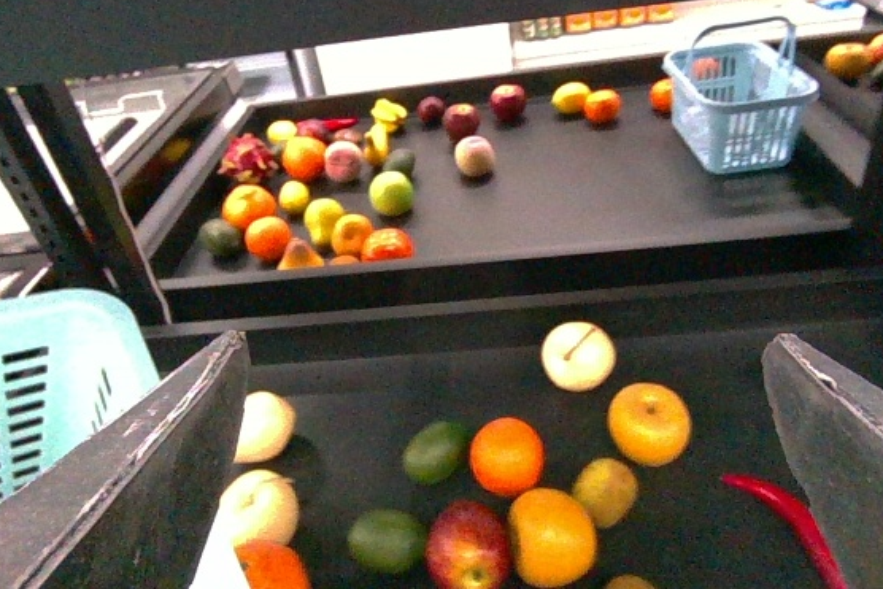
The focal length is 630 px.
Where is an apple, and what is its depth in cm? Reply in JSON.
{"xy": [469, 545], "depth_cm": 60.3}
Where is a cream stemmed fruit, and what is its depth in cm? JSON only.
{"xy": [578, 356], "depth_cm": 81.2}
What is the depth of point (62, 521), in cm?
6.2
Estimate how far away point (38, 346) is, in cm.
40.7
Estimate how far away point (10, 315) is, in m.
0.39
